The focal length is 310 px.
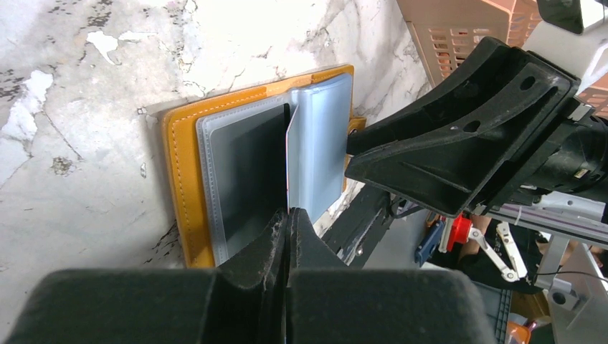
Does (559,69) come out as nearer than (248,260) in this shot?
No

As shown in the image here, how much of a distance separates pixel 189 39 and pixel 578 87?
0.190 metres

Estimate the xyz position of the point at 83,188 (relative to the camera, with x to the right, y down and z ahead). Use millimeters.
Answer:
(-71, 4, 97)

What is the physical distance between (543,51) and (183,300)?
23.6 cm

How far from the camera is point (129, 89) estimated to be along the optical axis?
0.101m

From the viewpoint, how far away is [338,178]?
0.234 meters

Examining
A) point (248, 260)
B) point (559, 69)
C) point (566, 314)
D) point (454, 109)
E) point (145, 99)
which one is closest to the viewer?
point (248, 260)

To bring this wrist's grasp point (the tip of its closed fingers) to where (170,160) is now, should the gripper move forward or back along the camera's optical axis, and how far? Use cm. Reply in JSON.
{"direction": "back", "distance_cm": 3.6}

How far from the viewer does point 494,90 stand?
0.199 meters

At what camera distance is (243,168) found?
5.76 inches

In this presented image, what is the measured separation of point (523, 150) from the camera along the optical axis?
0.179 metres

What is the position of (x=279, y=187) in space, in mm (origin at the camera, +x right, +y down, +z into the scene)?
(-16, 7, 177)

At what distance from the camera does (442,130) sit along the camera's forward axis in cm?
18.3

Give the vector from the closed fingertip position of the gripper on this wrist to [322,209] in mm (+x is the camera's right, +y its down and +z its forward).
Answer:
(18, 6, 74)

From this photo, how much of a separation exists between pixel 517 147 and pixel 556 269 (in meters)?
0.739

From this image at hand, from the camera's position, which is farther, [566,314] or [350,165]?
[566,314]

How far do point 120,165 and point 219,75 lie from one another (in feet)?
0.175

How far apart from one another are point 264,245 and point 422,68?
37.6 centimetres

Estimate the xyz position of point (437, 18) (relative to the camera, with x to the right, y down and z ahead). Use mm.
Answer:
(119, -144, 282)

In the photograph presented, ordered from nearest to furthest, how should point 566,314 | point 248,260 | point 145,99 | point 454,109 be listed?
1. point 248,260
2. point 145,99
3. point 454,109
4. point 566,314

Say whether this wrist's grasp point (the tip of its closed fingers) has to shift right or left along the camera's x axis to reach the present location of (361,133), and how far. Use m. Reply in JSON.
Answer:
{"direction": "right", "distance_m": 0.047}

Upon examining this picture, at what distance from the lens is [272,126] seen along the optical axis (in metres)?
0.158

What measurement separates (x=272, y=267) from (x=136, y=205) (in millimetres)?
65

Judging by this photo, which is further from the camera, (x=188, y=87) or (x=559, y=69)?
(x=559, y=69)

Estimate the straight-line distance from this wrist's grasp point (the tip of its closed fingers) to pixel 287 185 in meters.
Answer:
0.038

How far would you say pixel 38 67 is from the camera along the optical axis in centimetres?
8.0

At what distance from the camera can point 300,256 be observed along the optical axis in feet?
0.282
